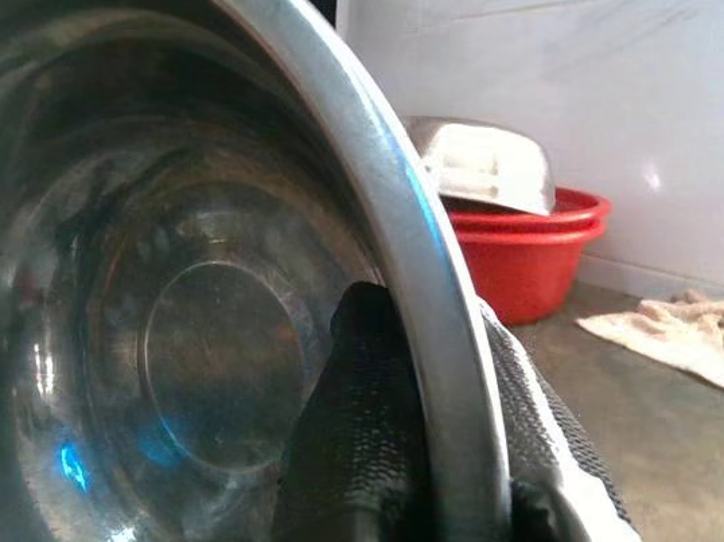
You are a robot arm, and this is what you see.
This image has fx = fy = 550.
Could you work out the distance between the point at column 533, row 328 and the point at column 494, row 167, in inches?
A string stretched from the point at column 533, row 328 to the point at column 494, row 167 would measure 6.1 inches.
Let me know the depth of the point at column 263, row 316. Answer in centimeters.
The point at column 263, row 316 lies at roughly 12.5 centimeters from the camera.
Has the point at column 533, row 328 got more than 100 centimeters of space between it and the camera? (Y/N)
N
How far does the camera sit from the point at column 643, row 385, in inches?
The point at column 643, row 385 lies at roughly 15.9 inches from the camera.
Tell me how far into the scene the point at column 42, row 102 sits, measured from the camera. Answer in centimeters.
The camera is separated from the point at column 42, row 102 by 11.6 centimeters.
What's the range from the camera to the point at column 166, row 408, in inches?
The point at column 166, row 408 appears at a camera distance of 5.5 inches.
